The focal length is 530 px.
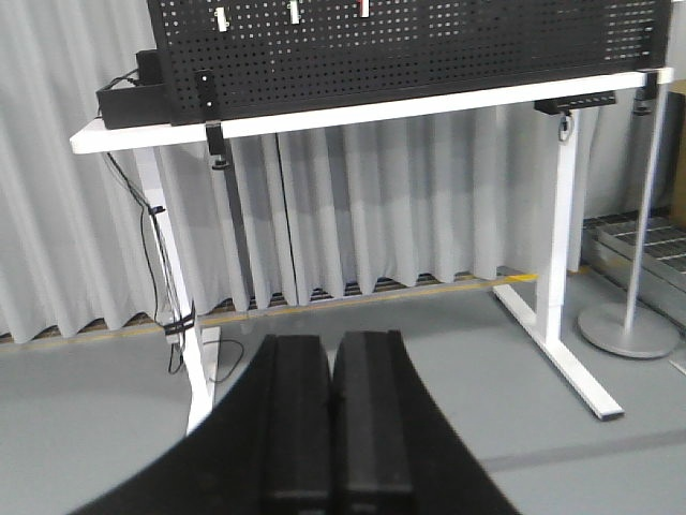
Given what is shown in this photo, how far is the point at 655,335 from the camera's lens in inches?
63.50

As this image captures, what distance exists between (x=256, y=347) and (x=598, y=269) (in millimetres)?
1294

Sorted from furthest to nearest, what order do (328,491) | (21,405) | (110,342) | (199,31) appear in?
(110,342) > (21,405) > (199,31) > (328,491)

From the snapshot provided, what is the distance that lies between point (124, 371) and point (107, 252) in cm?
41.1

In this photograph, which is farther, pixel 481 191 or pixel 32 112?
pixel 481 191

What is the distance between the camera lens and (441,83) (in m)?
1.035

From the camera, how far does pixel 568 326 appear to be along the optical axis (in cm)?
173.7

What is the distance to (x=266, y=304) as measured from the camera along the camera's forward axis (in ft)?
6.349

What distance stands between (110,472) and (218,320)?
681 mm

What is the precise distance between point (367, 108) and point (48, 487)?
3.862ft

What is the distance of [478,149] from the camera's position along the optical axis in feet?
6.006

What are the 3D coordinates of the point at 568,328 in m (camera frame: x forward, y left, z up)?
(1.724, -0.764, -0.300)

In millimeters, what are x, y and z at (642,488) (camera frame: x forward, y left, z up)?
(1169, -680, -552)

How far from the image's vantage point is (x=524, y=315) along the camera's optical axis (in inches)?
69.63

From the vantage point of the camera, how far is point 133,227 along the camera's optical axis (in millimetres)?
1789

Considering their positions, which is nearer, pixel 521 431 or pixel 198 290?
pixel 521 431

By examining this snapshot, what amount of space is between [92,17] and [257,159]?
62.4 centimetres

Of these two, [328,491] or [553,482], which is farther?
[553,482]

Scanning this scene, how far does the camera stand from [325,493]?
76 millimetres

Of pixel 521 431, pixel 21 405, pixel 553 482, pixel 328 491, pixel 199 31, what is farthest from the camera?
pixel 21 405

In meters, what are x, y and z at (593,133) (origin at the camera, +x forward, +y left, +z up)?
(1.919, -0.938, 0.365)

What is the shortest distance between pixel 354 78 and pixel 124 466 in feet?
3.590

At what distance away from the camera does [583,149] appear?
6.072 feet
